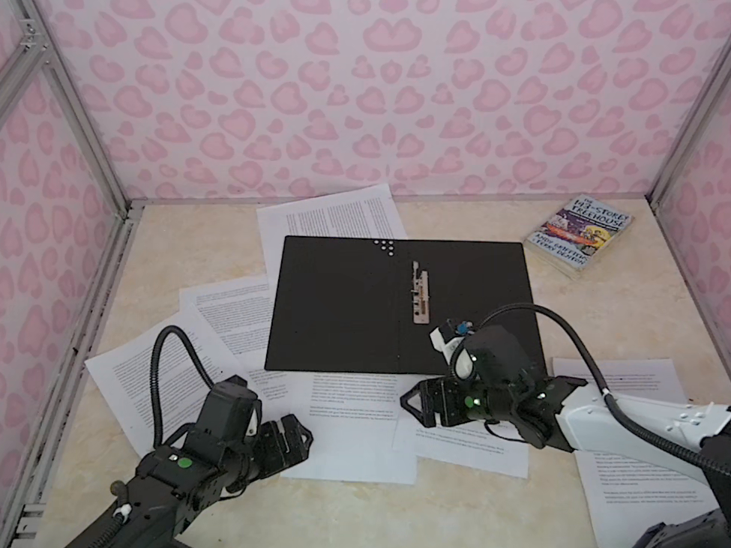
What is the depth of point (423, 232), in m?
1.180
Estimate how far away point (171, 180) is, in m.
1.225
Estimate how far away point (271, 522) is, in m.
0.821
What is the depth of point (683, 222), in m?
1.198
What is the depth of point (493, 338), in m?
0.715
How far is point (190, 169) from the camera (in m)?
1.205
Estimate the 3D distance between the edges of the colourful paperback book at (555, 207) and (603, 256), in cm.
14.7
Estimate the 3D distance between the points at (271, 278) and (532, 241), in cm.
52.8
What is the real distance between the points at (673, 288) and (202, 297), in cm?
90.9
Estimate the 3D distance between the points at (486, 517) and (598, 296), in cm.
47.7
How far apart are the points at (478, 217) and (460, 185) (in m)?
0.088
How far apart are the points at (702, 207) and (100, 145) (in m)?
1.226
